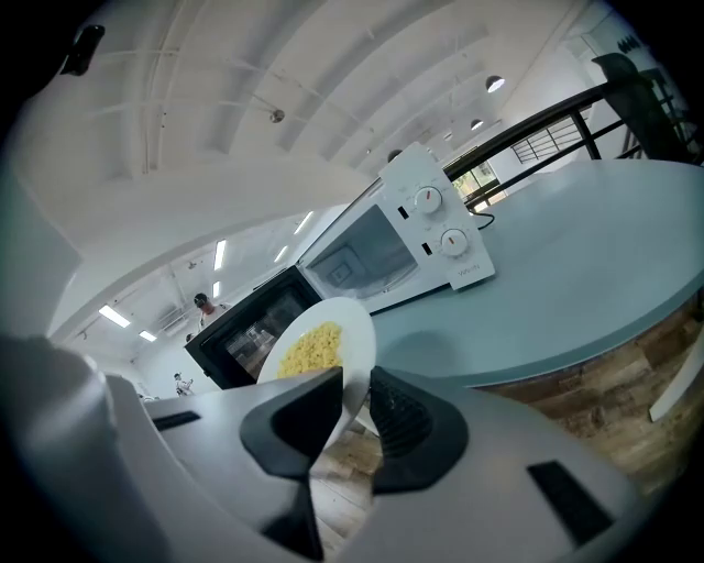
- Estimate the distance from the camera to the plate @ (354, 340).
- 0.129 metres
- how about the spot at (211, 185), is it farther than 1 metre from the camera
- yep
- How far would I have to move to get from the spot at (347, 278) to the spot at (316, 323) in a straight line?
- 0.463 metres
- How far from the spot at (293, 170) is the plate @ (354, 340)?
- 3.851 metres
- Distance of the spot at (347, 278) from the lens?
- 0.623 metres
- Range to the spot at (316, 323)?
- 0.164 metres
- In the actual world, the spot at (347, 256) is how far from the spot at (211, 185)?
- 2.526 metres
